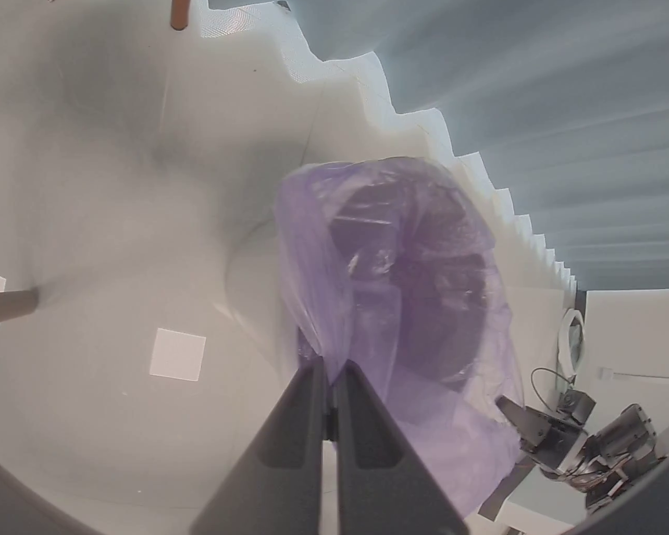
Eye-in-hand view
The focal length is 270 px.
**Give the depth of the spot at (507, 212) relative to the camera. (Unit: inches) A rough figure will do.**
33 inches

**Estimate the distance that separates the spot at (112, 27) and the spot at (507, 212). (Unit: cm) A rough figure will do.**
113 centimeters

